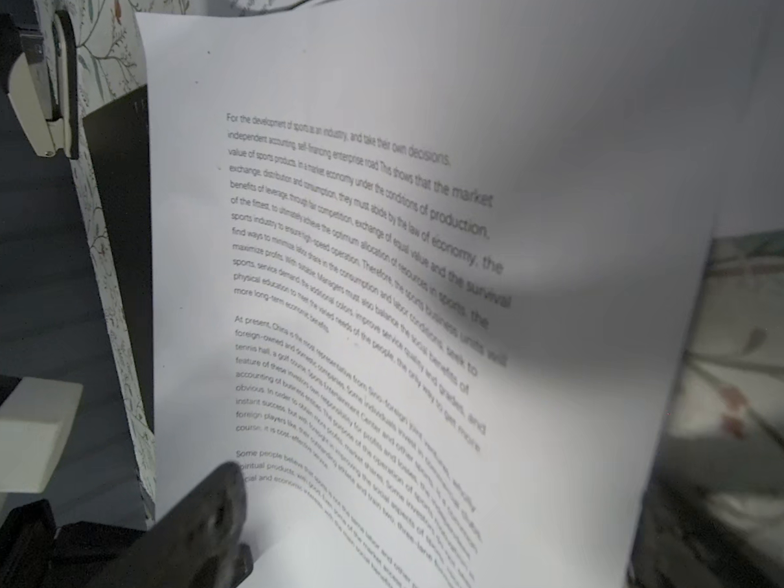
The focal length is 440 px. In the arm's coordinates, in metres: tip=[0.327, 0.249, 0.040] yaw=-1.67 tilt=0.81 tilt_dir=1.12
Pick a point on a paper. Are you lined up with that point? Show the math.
Paper: pixel (434, 223)
Going straight down, the gripper lands at: (505, 429)
Offset right in the picture ~ -0.024 m
Offset up in the picture ~ 0.048 m
Picture right, in the arm's axes = (cos(yaw), sin(yaw)) = (cos(-1.67), sin(-1.67)) = (-0.099, -0.995)
Picture up, in the arm's axes = (-sin(yaw), cos(yaw)) = (0.995, -0.099)
Move = offset right * picture right + offset up * picture up = -0.024 * (-0.099, -0.995) + 0.048 * (0.995, -0.099) = (0.050, 0.019) m
Target = tip + move = (0.327, 0.249) + (0.050, 0.019) = (0.377, 0.268) m
Distance to move = sqrt(0.050**2 + 0.019**2) = 0.053 m
Lined up (within 0.02 m)? 0.053 >= 0.02, so no
